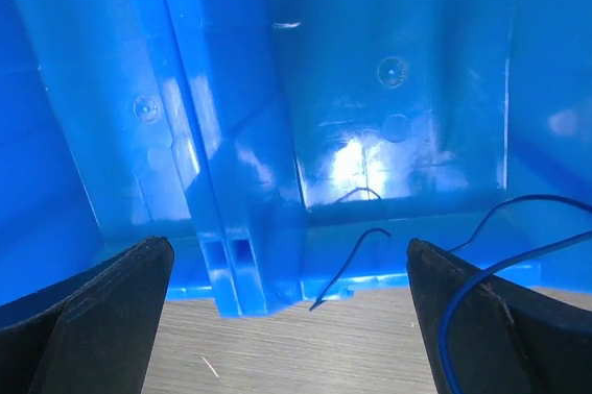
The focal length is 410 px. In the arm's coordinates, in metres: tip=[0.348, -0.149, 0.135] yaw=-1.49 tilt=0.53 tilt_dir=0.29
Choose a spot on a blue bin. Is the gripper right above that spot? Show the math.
Blue bin: at (251, 103)
Going straight down, the gripper lands at: (312, 160)
Offset right in the picture: about -0.021 m
Offset up in the picture: about 0.045 m
Picture right, in the arm's axes = (cos(yaw), sin(yaw)) = (cos(-1.49), sin(-1.49)) = (0.081, -0.997)
Picture up, in the arm's axes = (-sin(yaw), cos(yaw)) = (0.997, 0.081)
Move = offset right * picture right + offset up * picture up = -0.021 * (0.081, -0.997) + 0.045 * (0.997, 0.081) = (0.043, 0.025) m
Target = tip + move = (0.348, -0.149) + (0.043, 0.025) = (0.391, -0.124) m
Distance to move = sqrt(0.043^2 + 0.025^2) = 0.050 m
Lined up (within 0.02 m)? 0.050 >= 0.02, so no
